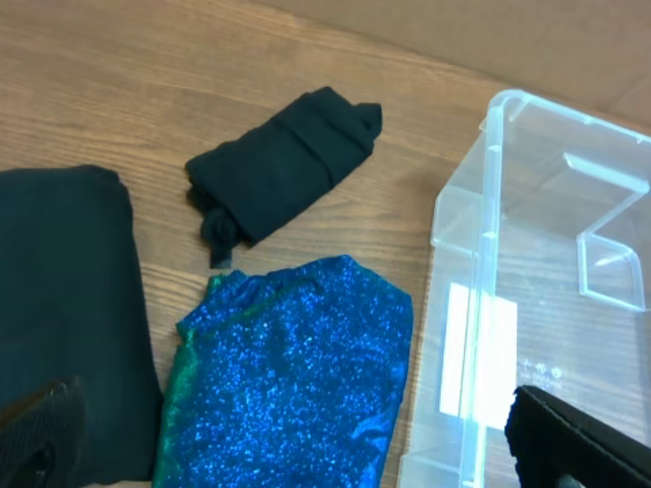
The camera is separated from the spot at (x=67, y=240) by 31 cm.
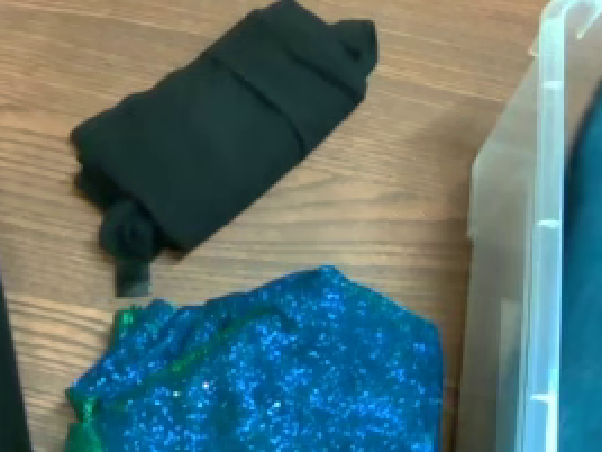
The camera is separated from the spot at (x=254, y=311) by 36 cm.
